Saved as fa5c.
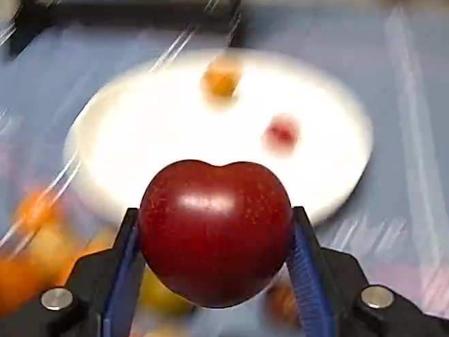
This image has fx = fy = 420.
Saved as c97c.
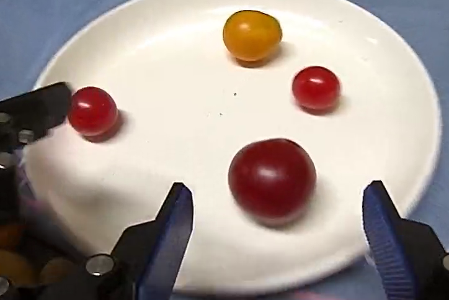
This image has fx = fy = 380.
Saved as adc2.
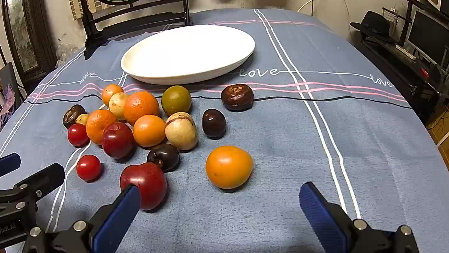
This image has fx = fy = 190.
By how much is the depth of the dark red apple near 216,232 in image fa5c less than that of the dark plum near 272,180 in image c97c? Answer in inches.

2.6 in

